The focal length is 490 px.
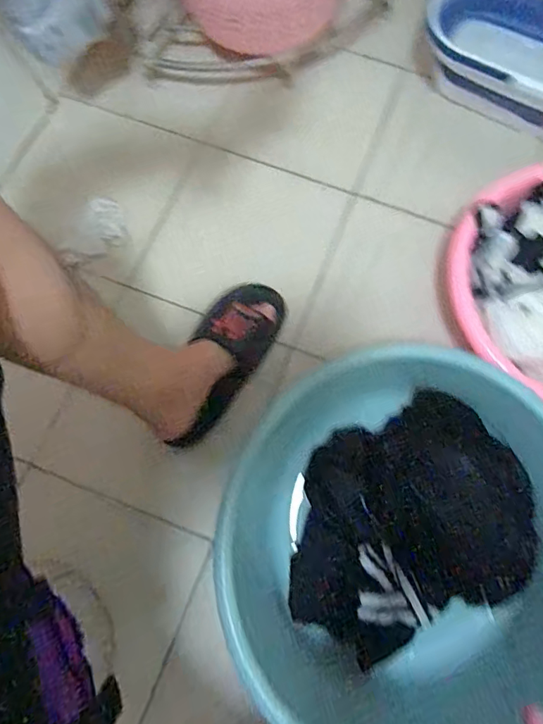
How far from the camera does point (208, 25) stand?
2.560 ft

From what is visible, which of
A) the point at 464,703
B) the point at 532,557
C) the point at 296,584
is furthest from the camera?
the point at 296,584

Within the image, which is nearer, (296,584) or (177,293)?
(296,584)

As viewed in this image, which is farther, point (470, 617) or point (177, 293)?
point (177, 293)

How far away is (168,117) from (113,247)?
29.8 cm

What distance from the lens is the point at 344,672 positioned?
2.276ft

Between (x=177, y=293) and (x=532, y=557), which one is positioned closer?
(x=532, y=557)

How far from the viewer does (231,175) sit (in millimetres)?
868

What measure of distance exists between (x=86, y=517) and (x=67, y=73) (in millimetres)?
796

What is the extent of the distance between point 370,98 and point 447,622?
881 mm

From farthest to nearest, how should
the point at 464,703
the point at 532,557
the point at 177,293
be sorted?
the point at 177,293 → the point at 532,557 → the point at 464,703

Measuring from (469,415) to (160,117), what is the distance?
785 mm

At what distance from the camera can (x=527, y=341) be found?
661 millimetres

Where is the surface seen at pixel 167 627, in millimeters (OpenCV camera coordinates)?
(-132, 352, 780)

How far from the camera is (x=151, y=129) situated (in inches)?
36.87

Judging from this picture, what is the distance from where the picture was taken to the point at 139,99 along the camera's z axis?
0.929 meters

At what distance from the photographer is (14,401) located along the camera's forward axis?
30.95 inches

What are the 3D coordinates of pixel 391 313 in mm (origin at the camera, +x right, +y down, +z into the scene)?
(213, -88, 840)

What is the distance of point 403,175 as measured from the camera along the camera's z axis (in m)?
0.845

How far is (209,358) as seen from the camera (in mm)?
720

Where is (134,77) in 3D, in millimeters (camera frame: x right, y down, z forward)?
(-260, -550, 913)

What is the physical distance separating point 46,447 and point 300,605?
1.399 feet

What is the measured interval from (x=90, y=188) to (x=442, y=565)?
0.873 m
